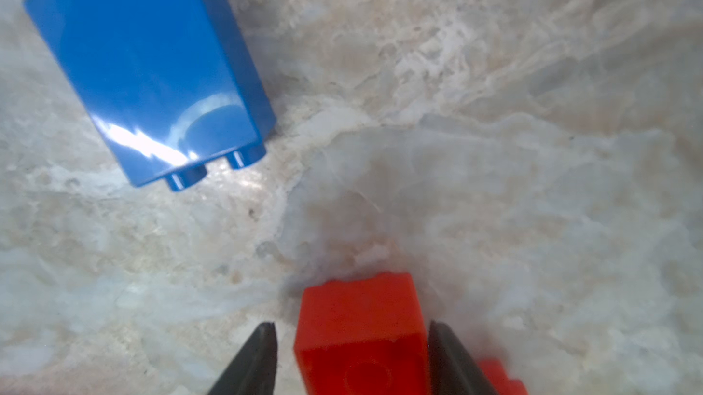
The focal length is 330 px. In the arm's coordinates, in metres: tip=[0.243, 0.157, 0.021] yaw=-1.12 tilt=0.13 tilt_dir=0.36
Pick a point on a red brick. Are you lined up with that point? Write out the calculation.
Red brick: pixel (365, 367)
Going straight down, the gripper lands at: (349, 341)
Offset right in the image ≈ 0.003 m
Offset up in the image ≈ 0.007 m (as if seen from straight overhead; perspective puts the point's pixel below the landing spot)
Image right, in the arm's axes = (cos(yaw), sin(yaw)) = (cos(-1.12), sin(-1.12)) = (0.436, -0.900)
Image up, in the arm's axes = (-sin(yaw), cos(yaw)) = (0.900, 0.436)
Move = offset right × image right + offset up × image up = 0.003 × (0.436, -0.900) + 0.007 × (0.900, 0.436) = (0.008, 0.000) m
Target = tip + move = (0.243, 0.157) + (0.008, 0.000) = (0.251, 0.157) m
Length of the move = √(0.008² + 0.000²) = 0.008 m
Lined up (within 0.02 m)? 0.008 < 0.02, so yes
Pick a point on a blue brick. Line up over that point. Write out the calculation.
Blue brick: pixel (148, 58)
Going straight down, the gripper lands at: (349, 341)
Offset right in the image ≈ -0.039 m
Offset up in the image ≈ 0.076 m
Image right, in the arm's axes = (cos(yaw), sin(yaw)) = (cos(-1.12), sin(-1.12)) = (0.436, -0.900)
Image up, in the arm's axes = (-sin(yaw), cos(yaw)) = (0.900, 0.436)
Move = offset right × image right + offset up × image up = -0.039 × (0.436, -0.900) + 0.076 × (0.900, 0.436) = (0.051, 0.068) m
Target = tip + move = (0.243, 0.157) + (0.051, 0.068) = (0.294, 0.225) m
Length of the move = √(0.051² + 0.068²) = 0.085 m
Lined up to begin with (within 0.02 m)? 0.085 ≥ 0.02, so no
